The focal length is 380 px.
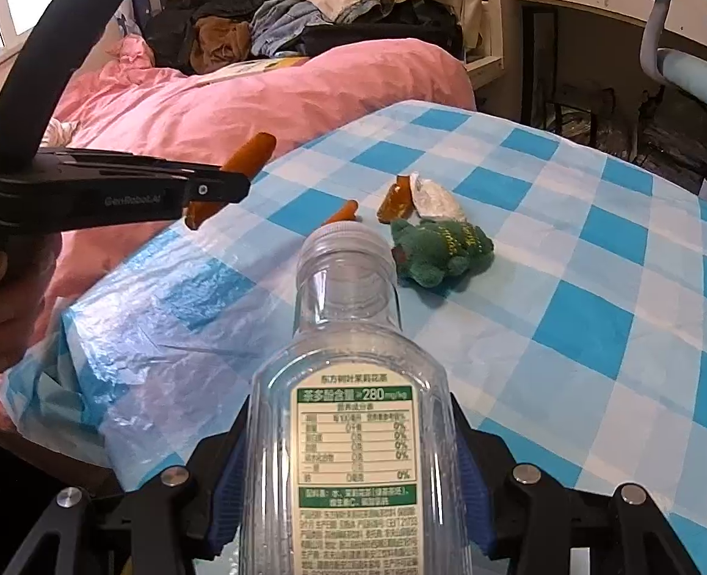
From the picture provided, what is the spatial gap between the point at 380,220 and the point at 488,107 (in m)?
0.856

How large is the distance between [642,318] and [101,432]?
343mm

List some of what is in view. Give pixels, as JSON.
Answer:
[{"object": "clear plastic bottle", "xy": [357, 469]}]

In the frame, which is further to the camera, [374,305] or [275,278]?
[275,278]

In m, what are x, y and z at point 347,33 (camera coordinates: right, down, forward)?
(-0.012, -0.533, 0.659)

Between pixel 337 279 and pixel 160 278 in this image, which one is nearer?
pixel 337 279

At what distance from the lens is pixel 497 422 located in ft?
0.525

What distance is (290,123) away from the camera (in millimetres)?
421

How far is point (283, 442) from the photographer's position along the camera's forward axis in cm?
8.7

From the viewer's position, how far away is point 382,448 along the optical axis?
0.085 metres

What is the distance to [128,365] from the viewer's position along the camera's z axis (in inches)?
8.29

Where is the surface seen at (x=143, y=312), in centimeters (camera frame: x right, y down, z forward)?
(-15.3, 1.6, 24.5)

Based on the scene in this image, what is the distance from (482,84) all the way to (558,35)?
2.444 ft

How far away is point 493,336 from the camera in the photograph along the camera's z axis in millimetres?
196

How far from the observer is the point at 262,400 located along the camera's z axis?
0.321 ft

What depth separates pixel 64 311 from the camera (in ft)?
0.858

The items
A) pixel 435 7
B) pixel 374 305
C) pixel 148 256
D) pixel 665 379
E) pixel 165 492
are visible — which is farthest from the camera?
pixel 435 7

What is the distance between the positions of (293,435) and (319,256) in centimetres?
7.2
